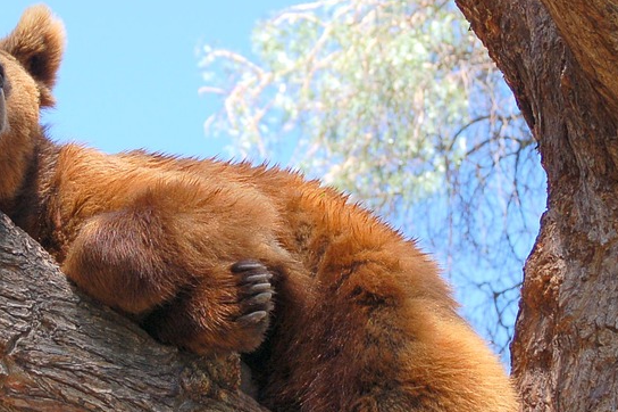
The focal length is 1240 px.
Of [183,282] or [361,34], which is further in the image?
[361,34]

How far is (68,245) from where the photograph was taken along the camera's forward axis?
14.2ft

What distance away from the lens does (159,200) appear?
3896 millimetres

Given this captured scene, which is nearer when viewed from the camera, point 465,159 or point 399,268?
point 399,268

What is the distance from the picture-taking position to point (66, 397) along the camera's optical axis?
11.2 feet

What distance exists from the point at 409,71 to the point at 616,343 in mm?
5450

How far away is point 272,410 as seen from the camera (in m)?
4.06

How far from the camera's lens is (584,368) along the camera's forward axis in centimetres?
396

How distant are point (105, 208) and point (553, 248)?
1.53m

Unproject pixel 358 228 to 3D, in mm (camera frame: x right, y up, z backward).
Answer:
(167, -77, -4321)

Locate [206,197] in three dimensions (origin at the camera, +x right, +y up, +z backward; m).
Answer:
(-0.33, 0.03, -4.00)

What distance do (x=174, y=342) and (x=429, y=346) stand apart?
0.81m

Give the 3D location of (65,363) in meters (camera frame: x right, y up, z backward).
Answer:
(-0.69, -0.44, -3.45)

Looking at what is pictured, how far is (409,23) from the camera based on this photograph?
973 centimetres

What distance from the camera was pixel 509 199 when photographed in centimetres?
857

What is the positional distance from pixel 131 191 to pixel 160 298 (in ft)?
2.32

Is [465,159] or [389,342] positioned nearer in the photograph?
[389,342]

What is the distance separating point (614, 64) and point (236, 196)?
1.24 meters

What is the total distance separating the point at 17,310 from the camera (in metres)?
3.45

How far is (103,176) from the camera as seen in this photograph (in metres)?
4.41

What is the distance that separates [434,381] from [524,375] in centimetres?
52
